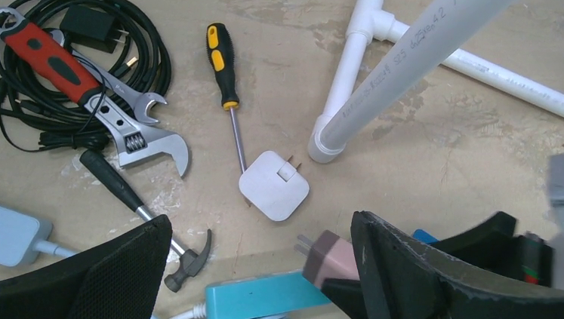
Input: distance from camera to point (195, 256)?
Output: 312 mm
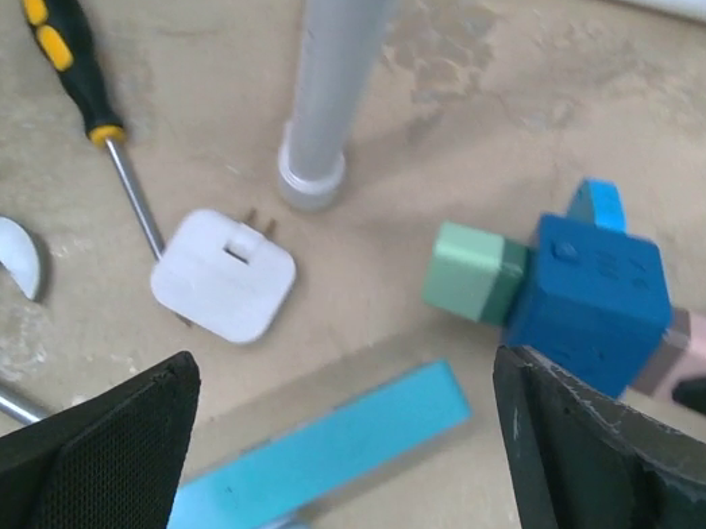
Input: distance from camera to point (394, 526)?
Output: 310 mm
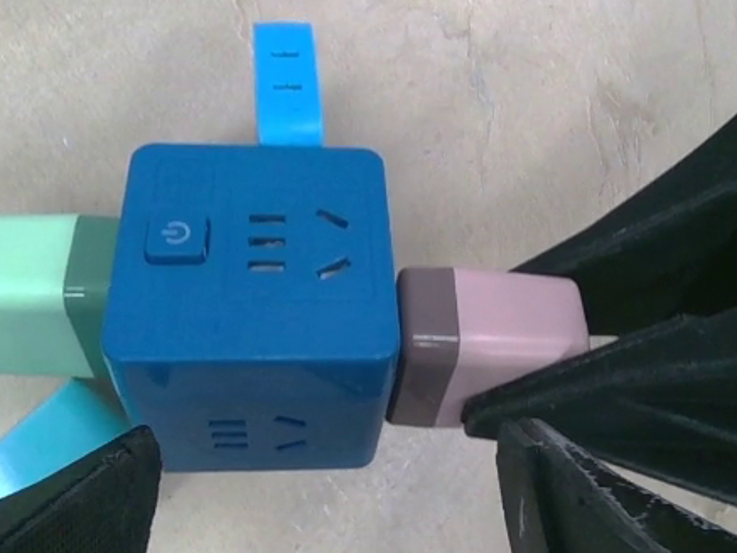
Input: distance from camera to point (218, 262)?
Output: 151 mm
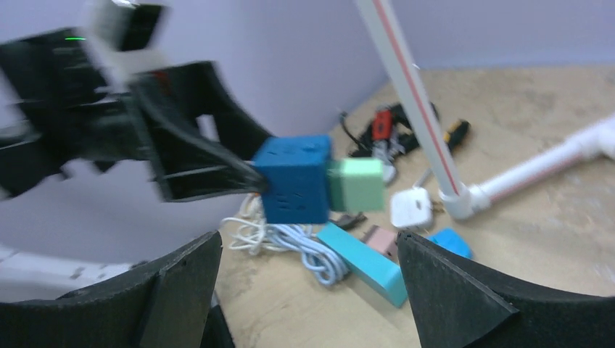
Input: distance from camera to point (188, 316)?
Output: 105 mm
